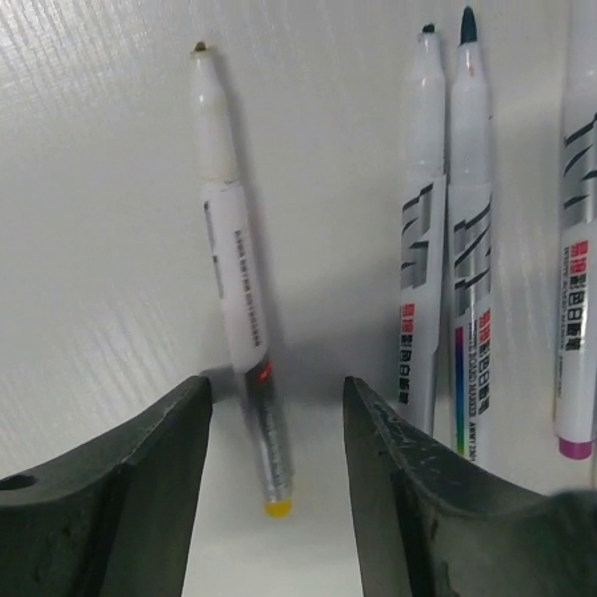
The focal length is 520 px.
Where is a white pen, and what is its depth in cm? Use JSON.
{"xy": [225, 209], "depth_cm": 12.6}
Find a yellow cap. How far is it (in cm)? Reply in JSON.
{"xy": [276, 509], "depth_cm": 16.1}
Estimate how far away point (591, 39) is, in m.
0.109
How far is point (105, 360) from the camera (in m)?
0.144
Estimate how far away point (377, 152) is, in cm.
12.1
